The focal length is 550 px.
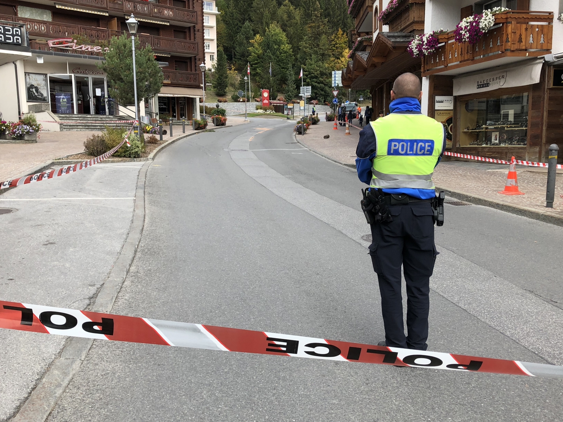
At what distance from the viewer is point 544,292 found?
19.5 ft

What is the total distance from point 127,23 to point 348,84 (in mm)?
23223

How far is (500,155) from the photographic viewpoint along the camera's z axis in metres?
20.7

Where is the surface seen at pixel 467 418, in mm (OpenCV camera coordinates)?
(1129, 1260, 3347)

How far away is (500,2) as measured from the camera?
2083 cm

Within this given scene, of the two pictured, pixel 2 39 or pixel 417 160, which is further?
pixel 2 39

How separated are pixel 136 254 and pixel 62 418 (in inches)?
164

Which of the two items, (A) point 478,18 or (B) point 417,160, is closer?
(B) point 417,160

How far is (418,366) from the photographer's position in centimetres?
350

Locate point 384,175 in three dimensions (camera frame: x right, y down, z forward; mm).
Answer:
(738, -254, 3987)

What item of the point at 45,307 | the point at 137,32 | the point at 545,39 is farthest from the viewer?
the point at 137,32

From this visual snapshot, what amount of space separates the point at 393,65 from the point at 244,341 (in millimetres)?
27379

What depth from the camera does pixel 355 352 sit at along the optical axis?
129 inches

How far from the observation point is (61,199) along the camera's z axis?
11.3 m

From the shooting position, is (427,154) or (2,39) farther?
(2,39)

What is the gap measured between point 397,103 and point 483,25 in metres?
16.1

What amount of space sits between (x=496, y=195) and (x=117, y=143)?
13598mm

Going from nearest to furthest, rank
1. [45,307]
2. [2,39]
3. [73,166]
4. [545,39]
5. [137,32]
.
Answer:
[45,307] → [73,166] → [545,39] → [2,39] → [137,32]

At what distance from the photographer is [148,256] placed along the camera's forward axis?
729 centimetres

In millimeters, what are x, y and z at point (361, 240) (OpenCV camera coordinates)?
(1207, 454, 8414)

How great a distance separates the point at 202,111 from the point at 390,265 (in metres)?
55.6

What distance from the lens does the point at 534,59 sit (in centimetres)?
1826

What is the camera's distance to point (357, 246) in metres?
8.03
